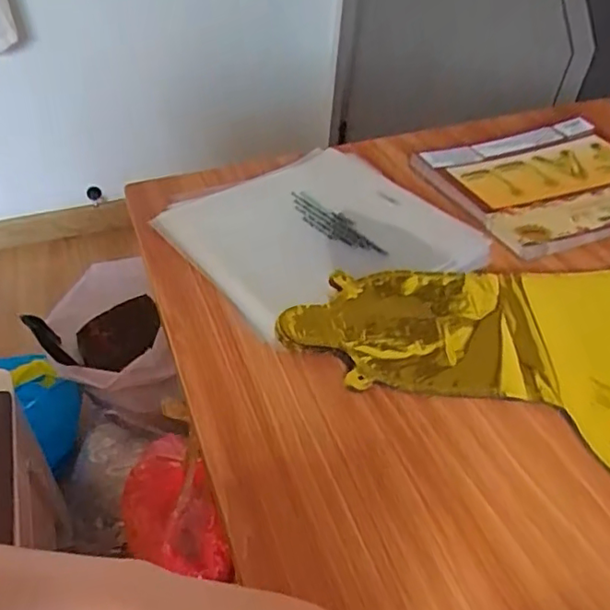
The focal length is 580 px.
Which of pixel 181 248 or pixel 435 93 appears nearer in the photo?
pixel 181 248

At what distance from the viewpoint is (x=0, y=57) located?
4.156 feet

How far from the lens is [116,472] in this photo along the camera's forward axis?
1086 millimetres

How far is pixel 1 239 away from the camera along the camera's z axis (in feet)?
5.367

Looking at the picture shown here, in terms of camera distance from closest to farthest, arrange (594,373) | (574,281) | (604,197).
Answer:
(594,373) → (574,281) → (604,197)

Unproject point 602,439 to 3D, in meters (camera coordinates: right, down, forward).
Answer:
(0.171, 0.080, 0.364)

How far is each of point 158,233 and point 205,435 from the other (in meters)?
0.201

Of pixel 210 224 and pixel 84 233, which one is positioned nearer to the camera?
pixel 210 224

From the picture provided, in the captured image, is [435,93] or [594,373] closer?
[594,373]

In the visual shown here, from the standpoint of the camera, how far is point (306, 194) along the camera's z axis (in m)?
0.543

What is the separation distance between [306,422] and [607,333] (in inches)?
8.43

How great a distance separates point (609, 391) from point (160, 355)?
795mm

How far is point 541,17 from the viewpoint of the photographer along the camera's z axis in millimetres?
1552

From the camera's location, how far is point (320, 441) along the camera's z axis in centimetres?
35.0

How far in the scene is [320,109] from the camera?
1.372 meters

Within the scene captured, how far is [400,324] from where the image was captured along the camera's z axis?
41.3 cm

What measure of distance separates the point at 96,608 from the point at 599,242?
1.552 feet

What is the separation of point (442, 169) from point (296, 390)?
0.301m

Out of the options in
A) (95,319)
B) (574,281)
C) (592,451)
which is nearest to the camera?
(592,451)

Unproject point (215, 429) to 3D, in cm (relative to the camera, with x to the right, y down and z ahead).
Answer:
(-5.7, 7.8, 35.3)

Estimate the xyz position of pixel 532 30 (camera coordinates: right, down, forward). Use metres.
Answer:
(0.538, -0.662, 1.570)

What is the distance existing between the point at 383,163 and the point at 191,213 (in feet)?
0.634

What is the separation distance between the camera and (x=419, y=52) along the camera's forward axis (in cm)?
154.8
